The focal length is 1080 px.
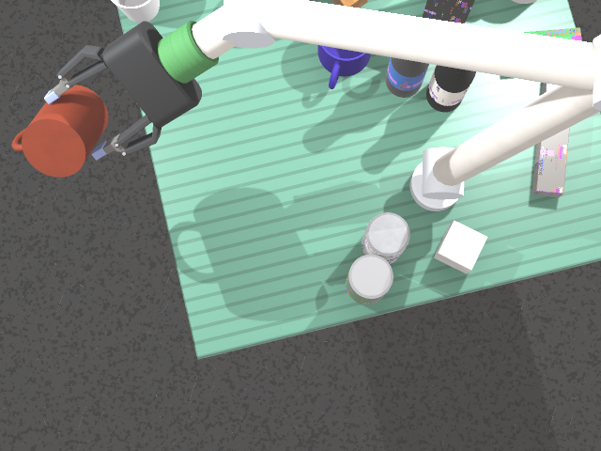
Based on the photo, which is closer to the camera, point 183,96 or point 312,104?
point 183,96

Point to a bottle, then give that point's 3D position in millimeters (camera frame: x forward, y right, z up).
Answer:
(448, 87), at (1627, 222, 207)

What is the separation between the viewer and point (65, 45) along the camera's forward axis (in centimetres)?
247.3

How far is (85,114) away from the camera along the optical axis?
140.0cm

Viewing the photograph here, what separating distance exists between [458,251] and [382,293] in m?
0.154

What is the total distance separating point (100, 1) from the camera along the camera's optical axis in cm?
248.9

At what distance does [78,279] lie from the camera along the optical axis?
94.18 inches

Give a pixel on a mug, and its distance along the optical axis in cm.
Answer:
[64,132], 136.5 cm

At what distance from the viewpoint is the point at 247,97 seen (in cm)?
176.5

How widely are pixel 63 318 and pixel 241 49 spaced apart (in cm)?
88.7

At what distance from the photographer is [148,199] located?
95.21 inches

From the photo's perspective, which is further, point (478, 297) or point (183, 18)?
point (478, 297)

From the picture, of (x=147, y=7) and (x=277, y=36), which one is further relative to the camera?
(x=147, y=7)

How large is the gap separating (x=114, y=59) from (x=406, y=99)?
0.590 meters

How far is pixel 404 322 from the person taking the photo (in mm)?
2375

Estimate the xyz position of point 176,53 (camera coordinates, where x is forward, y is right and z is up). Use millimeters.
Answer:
(1311, -151, 209)

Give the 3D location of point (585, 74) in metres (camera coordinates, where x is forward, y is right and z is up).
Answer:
(1.099, 0.289, 0.153)

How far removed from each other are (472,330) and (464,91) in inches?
33.33

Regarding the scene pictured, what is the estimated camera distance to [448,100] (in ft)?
5.533
